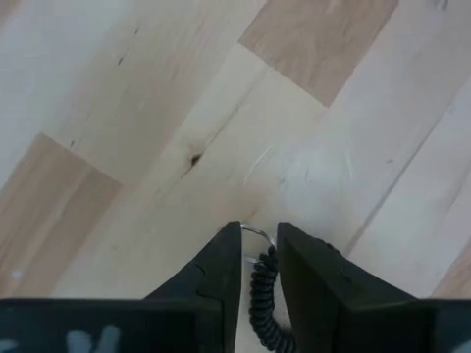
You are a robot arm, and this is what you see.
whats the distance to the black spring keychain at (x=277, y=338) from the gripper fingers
2.1 in in a straight line.

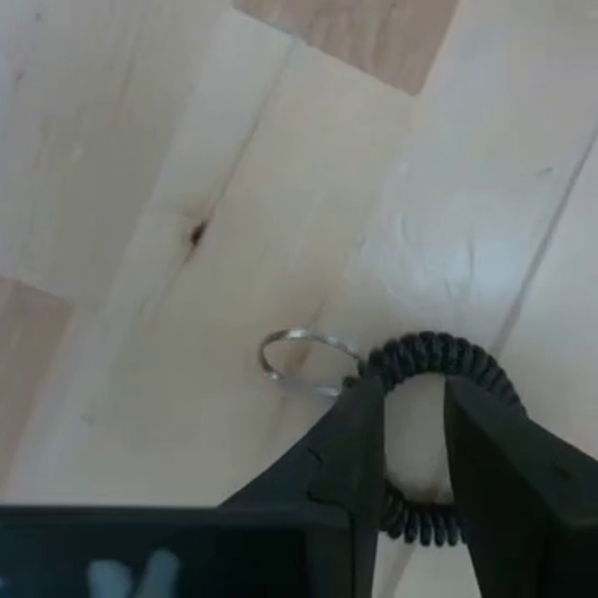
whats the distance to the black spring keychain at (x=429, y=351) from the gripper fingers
0.7 in in a straight line.

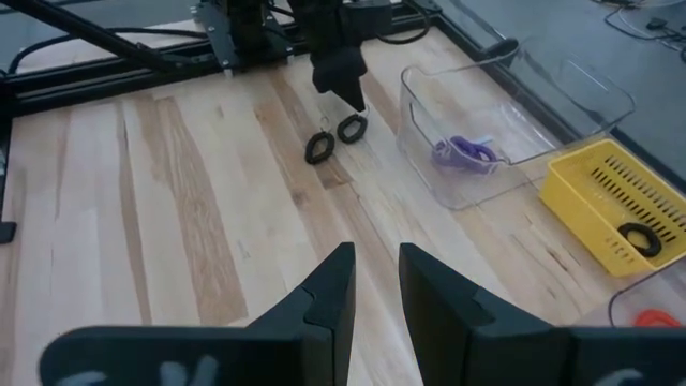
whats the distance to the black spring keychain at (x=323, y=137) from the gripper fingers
15.5 in in a straight line.

